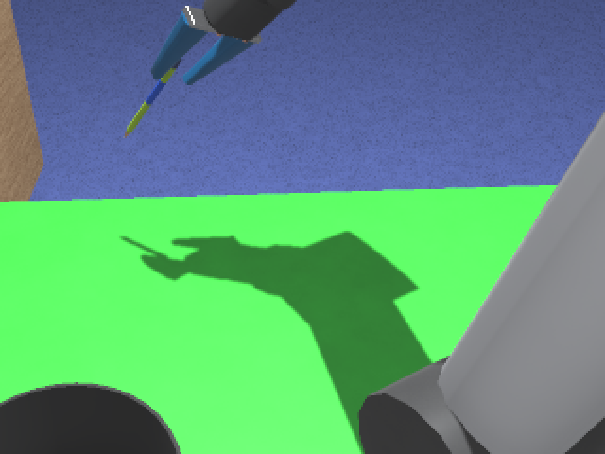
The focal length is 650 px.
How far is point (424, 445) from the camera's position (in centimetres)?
35.3

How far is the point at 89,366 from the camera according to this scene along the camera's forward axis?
0.600 meters

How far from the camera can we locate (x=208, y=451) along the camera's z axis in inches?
21.15

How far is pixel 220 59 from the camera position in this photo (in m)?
0.600

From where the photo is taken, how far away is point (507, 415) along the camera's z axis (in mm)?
320
